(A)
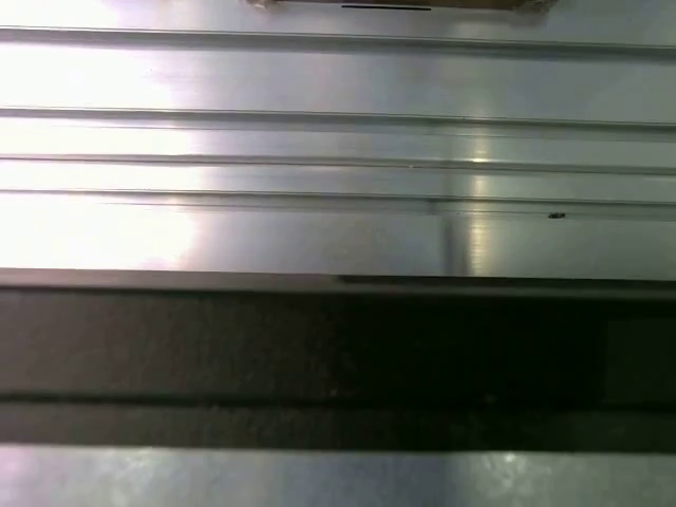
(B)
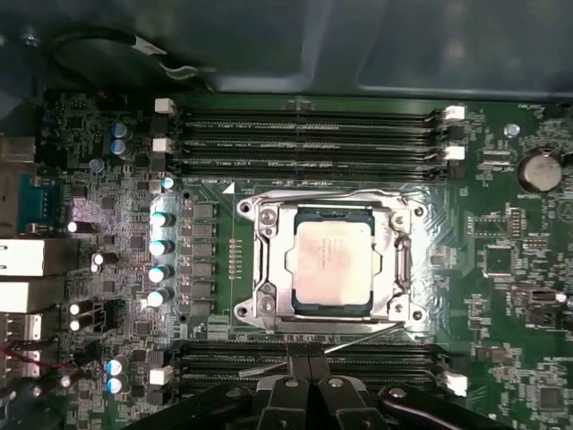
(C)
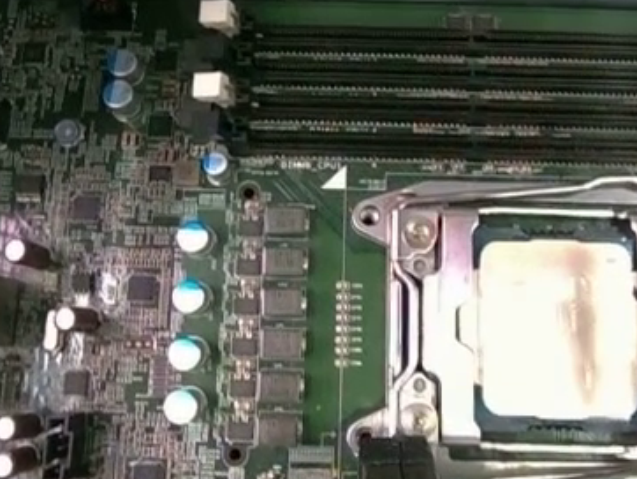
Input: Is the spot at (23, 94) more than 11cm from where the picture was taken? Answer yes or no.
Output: yes
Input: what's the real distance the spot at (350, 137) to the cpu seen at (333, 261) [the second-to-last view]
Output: approximately 6.7cm
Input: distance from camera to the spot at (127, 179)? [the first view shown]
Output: approximately 21.0cm
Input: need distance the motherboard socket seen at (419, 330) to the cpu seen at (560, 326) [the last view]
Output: approximately 3.5cm
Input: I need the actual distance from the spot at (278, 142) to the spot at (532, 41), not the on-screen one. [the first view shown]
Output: approximately 13.7cm
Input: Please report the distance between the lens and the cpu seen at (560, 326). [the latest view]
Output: approximately 17.1cm
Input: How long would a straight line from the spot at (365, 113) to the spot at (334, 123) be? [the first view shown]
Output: approximately 1.6cm
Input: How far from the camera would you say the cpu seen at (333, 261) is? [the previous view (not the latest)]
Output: approximately 18.4cm
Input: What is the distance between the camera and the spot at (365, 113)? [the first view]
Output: approximately 20.7cm
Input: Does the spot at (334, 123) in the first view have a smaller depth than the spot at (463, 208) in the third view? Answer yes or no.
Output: no
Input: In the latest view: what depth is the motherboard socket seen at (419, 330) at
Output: approximately 17.5cm
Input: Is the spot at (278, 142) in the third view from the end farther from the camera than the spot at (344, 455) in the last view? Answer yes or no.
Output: yes
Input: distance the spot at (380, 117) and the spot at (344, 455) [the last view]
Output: approximately 8.7cm
